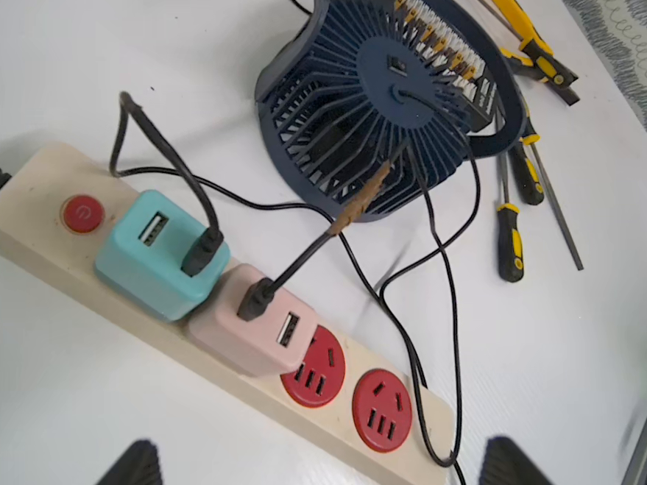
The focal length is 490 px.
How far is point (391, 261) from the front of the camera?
336 mm

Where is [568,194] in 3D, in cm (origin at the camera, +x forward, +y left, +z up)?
(47.7, -23.6, 4.6)

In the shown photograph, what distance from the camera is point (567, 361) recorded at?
0.40 m

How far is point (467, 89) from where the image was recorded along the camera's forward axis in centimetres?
33.8

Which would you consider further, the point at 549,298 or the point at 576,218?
the point at 576,218

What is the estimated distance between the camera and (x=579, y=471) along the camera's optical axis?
1.215 ft

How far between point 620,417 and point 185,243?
15.28 inches

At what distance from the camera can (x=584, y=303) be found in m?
0.44

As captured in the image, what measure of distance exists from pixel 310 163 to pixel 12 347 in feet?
0.57

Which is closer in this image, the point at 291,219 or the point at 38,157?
the point at 38,157

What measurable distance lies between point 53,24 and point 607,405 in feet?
1.52

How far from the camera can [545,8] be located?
578 millimetres

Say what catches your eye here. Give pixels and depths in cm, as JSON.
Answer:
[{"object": "teal adapter", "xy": [160, 252], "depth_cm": 17.9}, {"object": "plugged pink adapter", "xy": [258, 328], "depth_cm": 19.2}]

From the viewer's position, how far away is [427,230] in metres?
0.36

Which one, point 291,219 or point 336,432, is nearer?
point 336,432

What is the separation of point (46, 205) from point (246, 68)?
6.31 inches

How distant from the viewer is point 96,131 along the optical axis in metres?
0.26

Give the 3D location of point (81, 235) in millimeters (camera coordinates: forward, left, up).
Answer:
(213, 104, 4)
